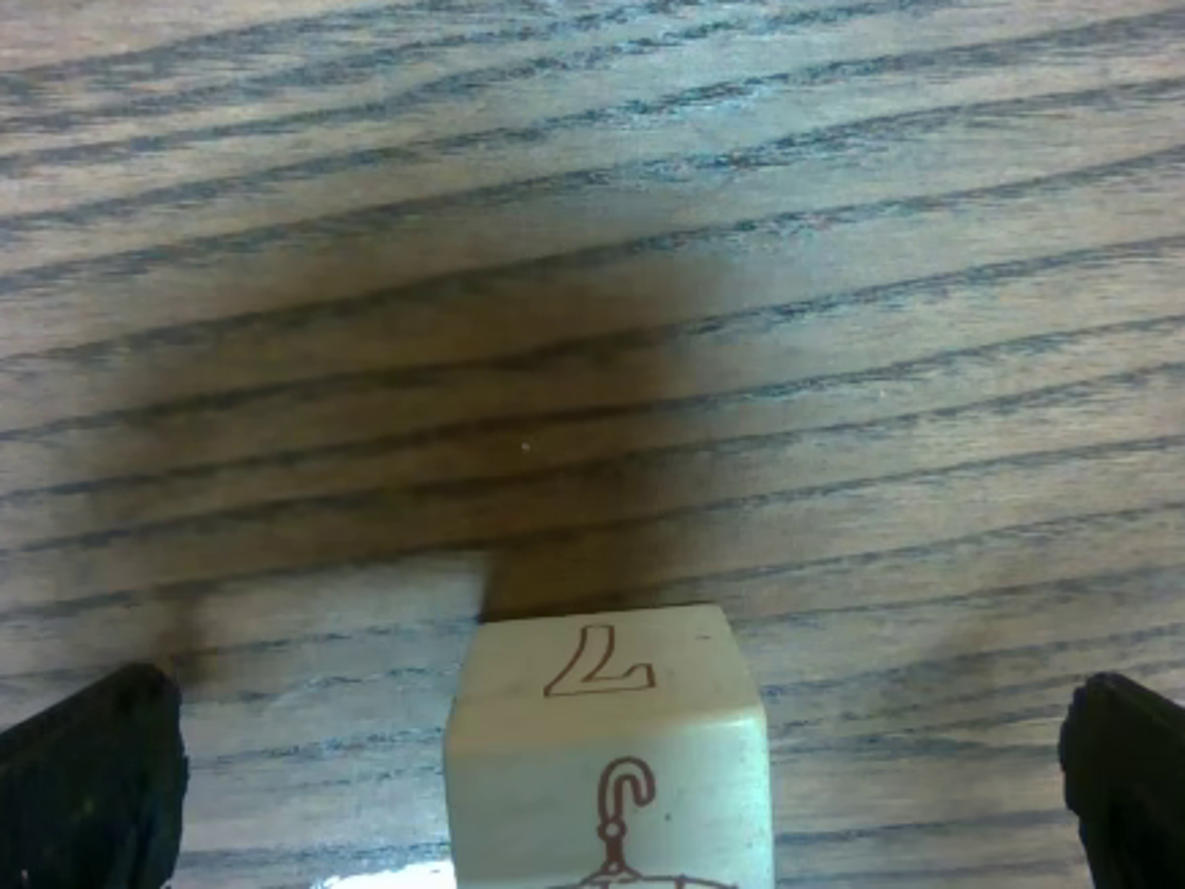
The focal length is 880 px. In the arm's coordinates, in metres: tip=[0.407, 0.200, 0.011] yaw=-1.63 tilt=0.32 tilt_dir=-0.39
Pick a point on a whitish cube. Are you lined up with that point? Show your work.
Whitish cube: pixel (607, 727)
Going straight down, the gripper lands at: (642, 718)
Error right in the picture: about -0.005 m
Error up in the picture: about 0.006 m
Picture right, in the arm's axes = (cos(yaw), sin(yaw)) = (cos(-1.63), sin(-1.63)) = (-0.059, -0.998)
Picture up, in the arm's axes = (-sin(yaw), cos(yaw)) = (0.998, -0.059)
Move = error right * picture right + error up * picture up = -0.005 * (-0.059, -0.998) + 0.006 * (0.998, -0.059) = (0.006, 0.005) m
New position = tip + move = (0.407, 0.200) + (0.006, 0.005) = (0.413, 0.205) m
Length of the move = sqrt(0.006^2 + 0.005^2) = 0.008 m
Lined up (within 0.02 m)? 0.008 < 0.02, so yes
